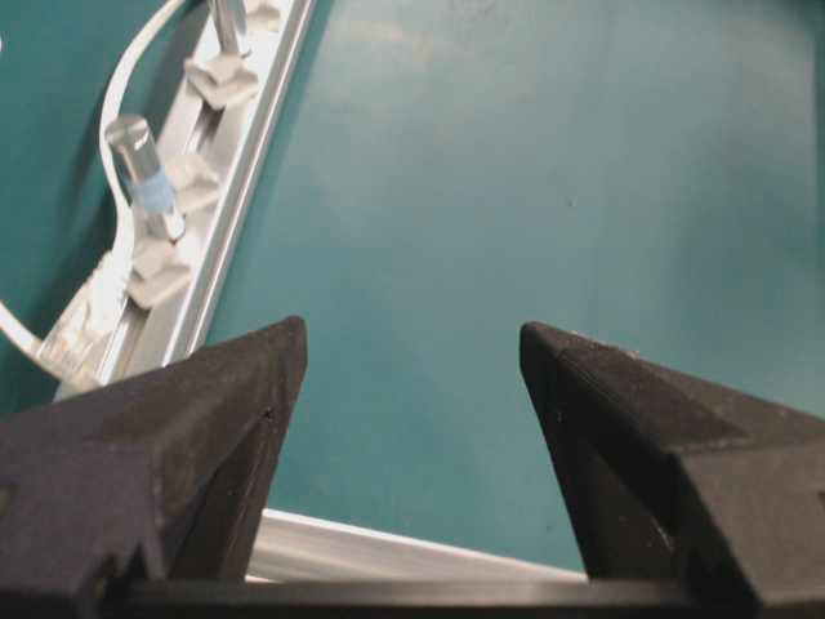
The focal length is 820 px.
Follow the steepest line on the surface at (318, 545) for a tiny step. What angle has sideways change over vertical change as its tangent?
approx. 81 degrees
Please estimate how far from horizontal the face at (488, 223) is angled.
approx. 0 degrees
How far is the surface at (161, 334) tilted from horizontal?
approx. 4 degrees
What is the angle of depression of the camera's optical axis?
approx. 65 degrees
